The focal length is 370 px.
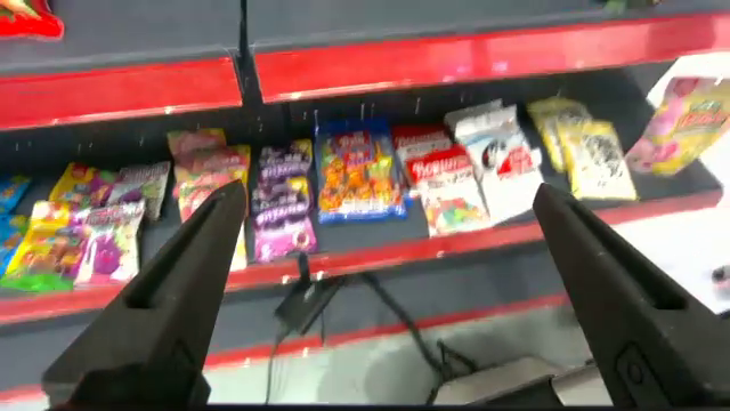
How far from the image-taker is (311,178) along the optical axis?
28.51 inches

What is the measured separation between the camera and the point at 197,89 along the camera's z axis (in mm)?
322

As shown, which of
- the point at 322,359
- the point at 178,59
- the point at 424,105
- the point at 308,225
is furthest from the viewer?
the point at 322,359

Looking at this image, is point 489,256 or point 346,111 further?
point 489,256

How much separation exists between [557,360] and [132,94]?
116.2 cm

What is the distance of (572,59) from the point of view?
1.167ft

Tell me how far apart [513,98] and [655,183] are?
334 mm

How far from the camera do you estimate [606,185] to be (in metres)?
0.72

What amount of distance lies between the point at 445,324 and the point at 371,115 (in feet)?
1.93

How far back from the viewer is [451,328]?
107.1cm

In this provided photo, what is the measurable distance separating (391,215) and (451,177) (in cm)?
13.5

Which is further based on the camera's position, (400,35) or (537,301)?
(537,301)

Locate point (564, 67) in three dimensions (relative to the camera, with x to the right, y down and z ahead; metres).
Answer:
(0.198, -0.144, 0.360)

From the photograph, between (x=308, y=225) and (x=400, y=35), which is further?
(x=308, y=225)

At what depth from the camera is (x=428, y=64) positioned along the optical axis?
1.107ft

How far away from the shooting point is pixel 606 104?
86.9cm

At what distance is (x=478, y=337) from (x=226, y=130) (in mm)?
862

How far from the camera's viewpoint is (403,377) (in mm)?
992

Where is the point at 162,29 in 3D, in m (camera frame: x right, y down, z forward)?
(-0.178, -0.166, 0.329)

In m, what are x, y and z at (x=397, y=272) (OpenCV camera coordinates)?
(0.099, 0.162, 1.045)

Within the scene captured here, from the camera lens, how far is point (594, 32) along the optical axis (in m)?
0.34

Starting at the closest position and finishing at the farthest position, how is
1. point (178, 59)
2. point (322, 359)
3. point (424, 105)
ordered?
point (178, 59) → point (424, 105) → point (322, 359)

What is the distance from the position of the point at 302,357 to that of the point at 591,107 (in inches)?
37.45
